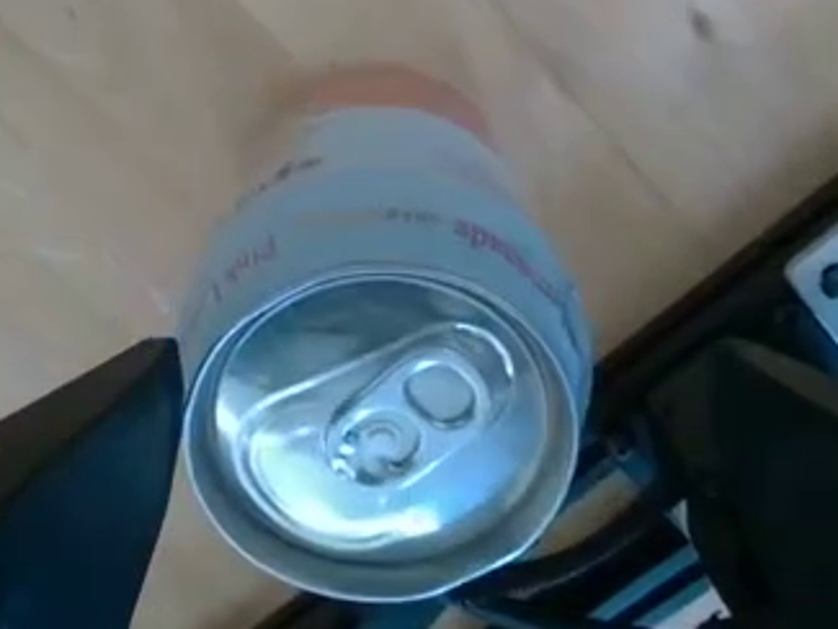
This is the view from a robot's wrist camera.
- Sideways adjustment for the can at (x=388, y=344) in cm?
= 0.9 left
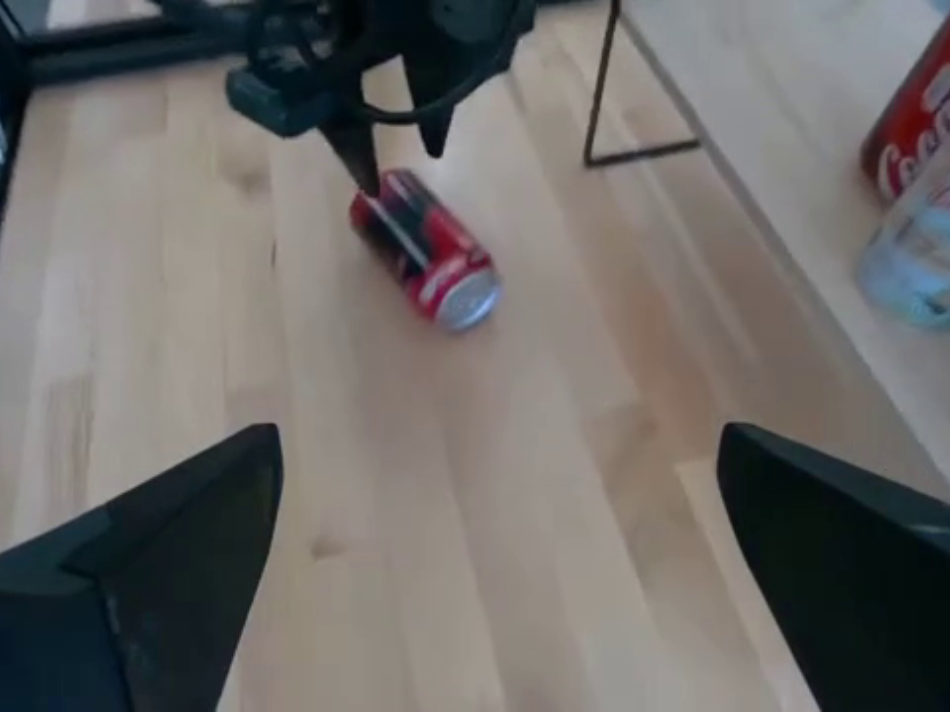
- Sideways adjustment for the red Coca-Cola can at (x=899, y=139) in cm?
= 20.7 right
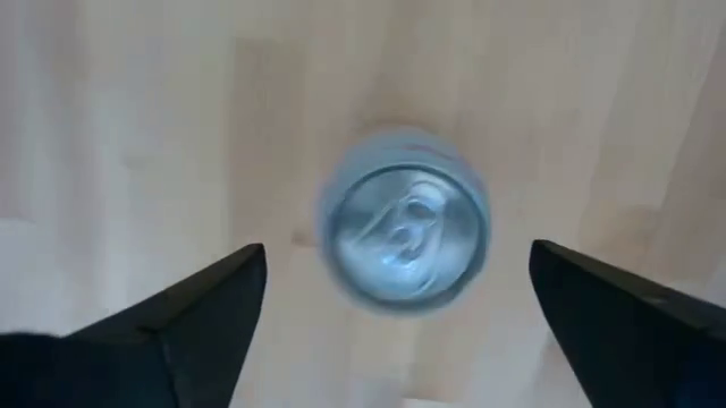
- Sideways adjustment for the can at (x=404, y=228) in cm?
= 0.3 right
